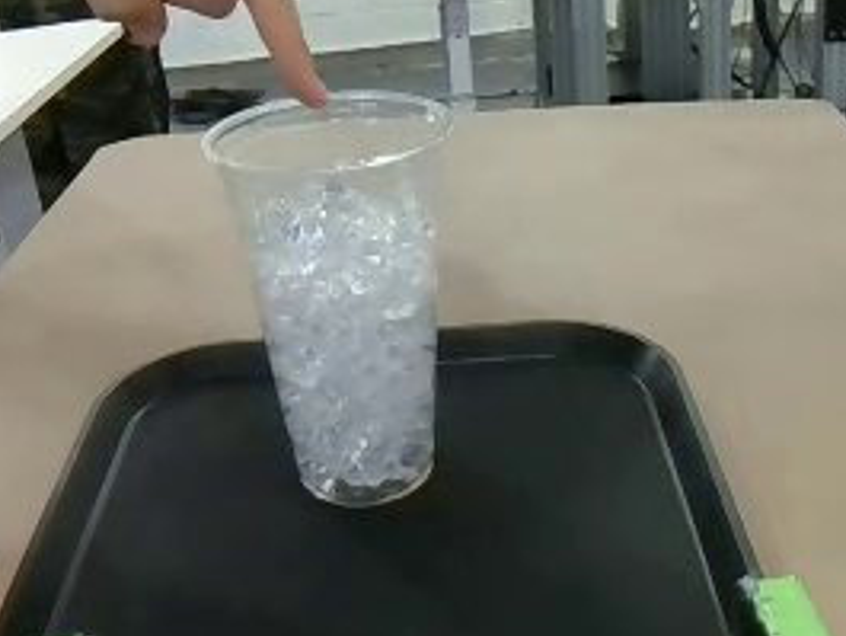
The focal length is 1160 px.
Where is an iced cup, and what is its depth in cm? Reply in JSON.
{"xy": [327, 180], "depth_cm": 38.4}
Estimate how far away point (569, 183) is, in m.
0.75
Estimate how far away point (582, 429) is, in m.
0.49
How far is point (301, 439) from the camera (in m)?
0.45
